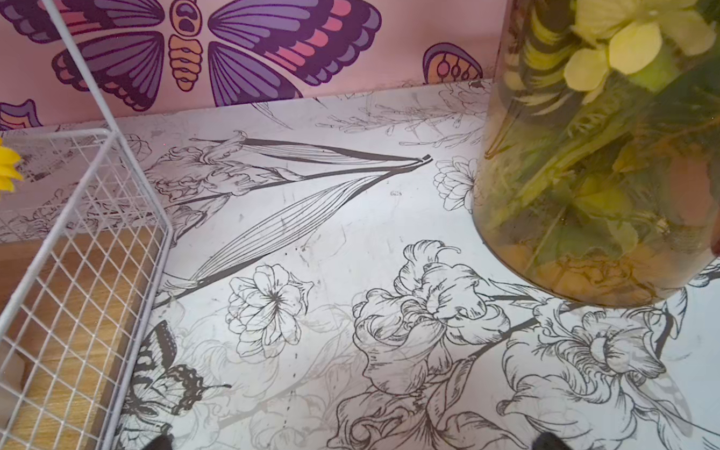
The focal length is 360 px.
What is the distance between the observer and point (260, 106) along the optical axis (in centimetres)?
38.8

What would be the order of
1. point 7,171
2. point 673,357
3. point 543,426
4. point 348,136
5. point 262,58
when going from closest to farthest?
1. point 7,171
2. point 543,426
3. point 673,357
4. point 348,136
5. point 262,58

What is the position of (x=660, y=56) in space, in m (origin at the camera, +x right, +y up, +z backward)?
(0.105, 0.054, -0.133)

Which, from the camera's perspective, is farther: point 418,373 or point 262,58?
point 262,58

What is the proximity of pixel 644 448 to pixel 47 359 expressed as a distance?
30.7 cm

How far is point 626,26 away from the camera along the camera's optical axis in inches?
5.26

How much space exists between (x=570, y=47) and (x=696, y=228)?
105 millimetres

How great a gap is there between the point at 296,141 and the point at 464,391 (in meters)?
0.249

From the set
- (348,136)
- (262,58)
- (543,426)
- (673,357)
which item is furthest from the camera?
(262,58)

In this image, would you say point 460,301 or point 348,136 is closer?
point 460,301

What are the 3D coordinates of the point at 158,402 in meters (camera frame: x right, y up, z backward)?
(-0.108, -0.089, -0.185)

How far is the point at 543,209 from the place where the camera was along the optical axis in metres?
0.207

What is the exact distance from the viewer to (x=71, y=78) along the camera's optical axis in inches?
15.46

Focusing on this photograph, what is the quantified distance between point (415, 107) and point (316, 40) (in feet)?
0.419

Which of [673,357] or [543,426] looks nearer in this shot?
[543,426]

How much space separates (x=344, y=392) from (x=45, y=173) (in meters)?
0.340

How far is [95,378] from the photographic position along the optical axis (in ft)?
0.603

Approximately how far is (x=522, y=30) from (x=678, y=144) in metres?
0.080

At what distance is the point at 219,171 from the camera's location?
0.318m

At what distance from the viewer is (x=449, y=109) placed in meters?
0.370

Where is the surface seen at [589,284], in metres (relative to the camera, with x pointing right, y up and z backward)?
(0.132, -0.033, -0.210)

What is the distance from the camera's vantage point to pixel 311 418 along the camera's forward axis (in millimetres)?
179

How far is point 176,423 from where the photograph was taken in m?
0.177
